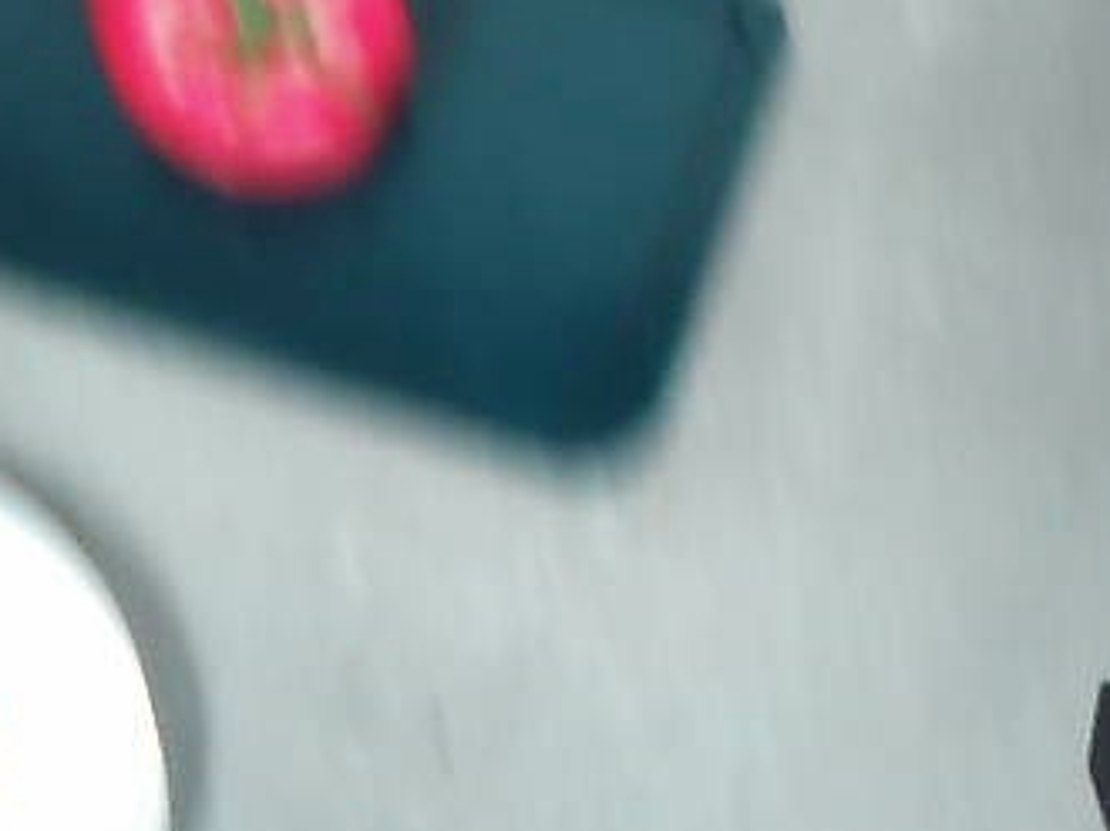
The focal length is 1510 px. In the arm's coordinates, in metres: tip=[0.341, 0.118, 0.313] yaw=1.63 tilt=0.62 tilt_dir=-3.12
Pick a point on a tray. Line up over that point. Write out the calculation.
Tray: at (543, 206)
Going straight down, the gripper lands at: (489, 741)
Error right in the image ≈ 0.011 m
Error up in the image ≈ 0.146 m
Image right, in the arm's axes = (cos(yaw), sin(yaw)) = (cos(1.63), sin(1.63)) = (-0.059, 0.998)
Image up, in the arm's axes = (-sin(yaw), cos(yaw)) = (-0.998, -0.059)
Move = error right * image right + error up * image up = 0.011 * (-0.059, 0.998) + 0.146 * (-0.998, -0.059) = (-0.146, 0.002) m
Goal = tip + move = (0.341, 0.118) + (-0.146, 0.002) = (0.195, 0.120) m
Distance to move = sqrt((-0.146)^2 + 0.002^2) = 0.146 m
Already lined up (within 0.02 m)? 0.146 >= 0.02, so no
